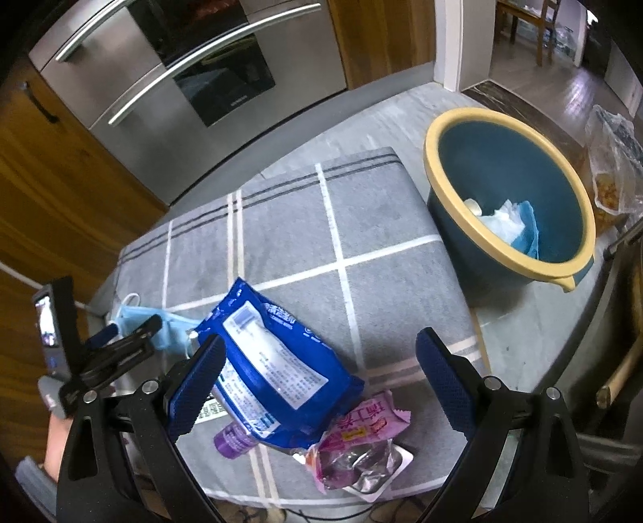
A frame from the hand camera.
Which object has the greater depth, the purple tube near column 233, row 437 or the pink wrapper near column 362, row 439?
It's the purple tube.

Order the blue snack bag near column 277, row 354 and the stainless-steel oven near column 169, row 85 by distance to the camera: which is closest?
Looks like the blue snack bag.

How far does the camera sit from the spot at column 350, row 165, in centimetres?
I'd estimate 29.5 cm.

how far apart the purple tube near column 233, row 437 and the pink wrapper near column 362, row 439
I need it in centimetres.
The distance is about 11.7 cm.

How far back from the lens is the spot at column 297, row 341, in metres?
About 0.203 m from the camera.

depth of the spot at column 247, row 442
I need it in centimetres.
17.5 cm or so.

